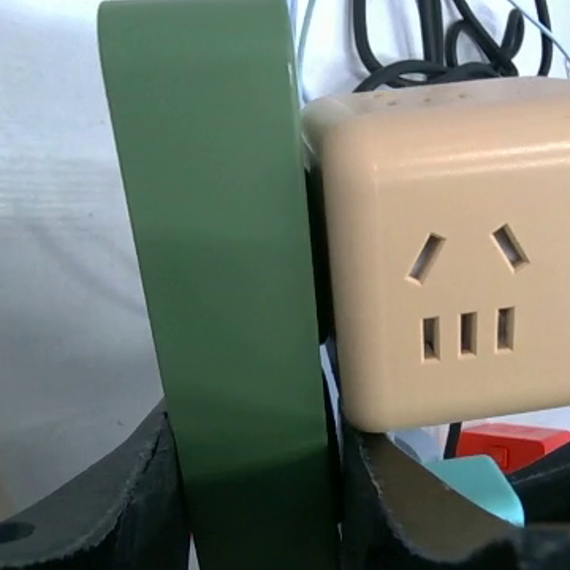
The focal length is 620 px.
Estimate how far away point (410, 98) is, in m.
0.10
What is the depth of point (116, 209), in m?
0.21
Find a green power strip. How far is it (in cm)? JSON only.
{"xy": [197, 67], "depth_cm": 8.7}
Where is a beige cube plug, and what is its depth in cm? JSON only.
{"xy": [499, 209], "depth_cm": 9.2}
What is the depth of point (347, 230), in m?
0.09
